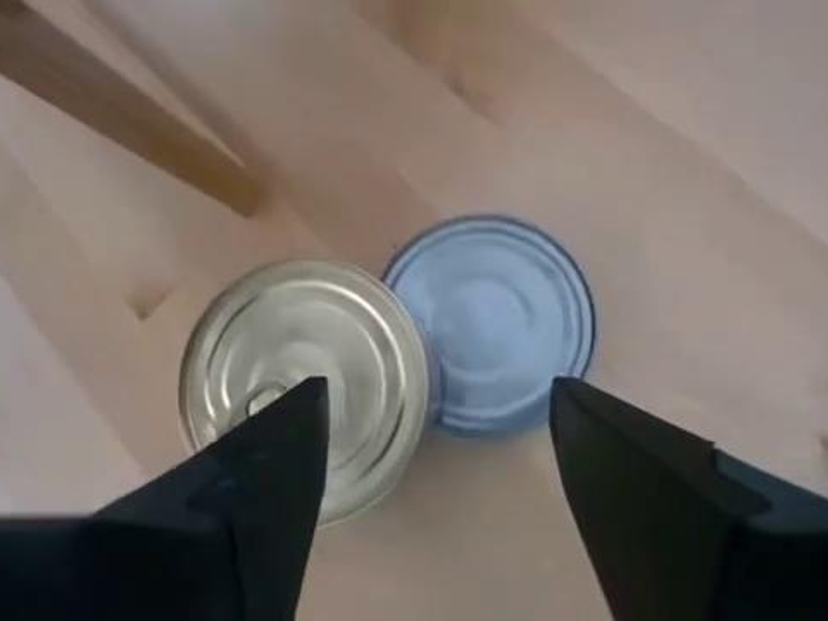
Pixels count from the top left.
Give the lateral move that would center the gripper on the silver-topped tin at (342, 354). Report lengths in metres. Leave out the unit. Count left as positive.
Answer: 0.027
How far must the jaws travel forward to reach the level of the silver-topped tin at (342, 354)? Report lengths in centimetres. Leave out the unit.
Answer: 6.6
